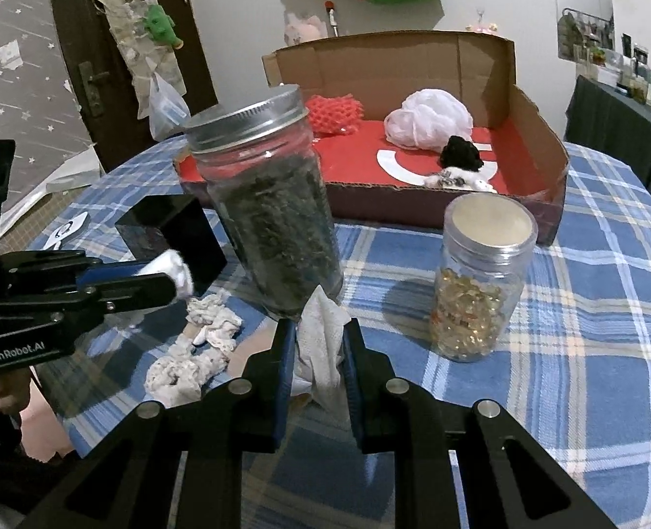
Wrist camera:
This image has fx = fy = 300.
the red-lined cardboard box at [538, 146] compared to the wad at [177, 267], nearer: the wad
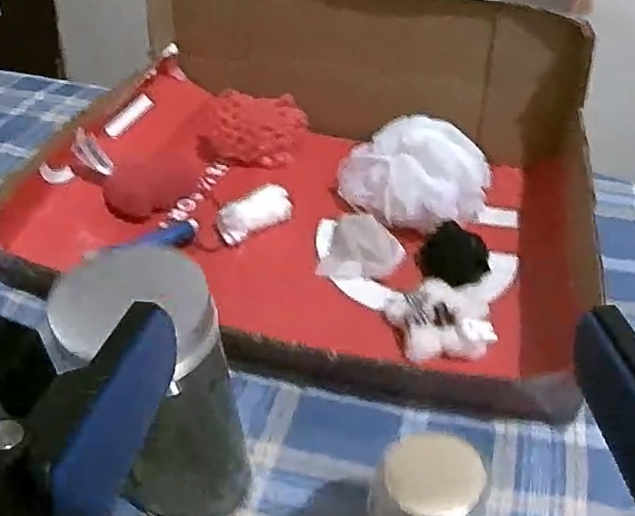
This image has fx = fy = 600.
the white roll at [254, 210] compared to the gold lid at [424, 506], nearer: the gold lid
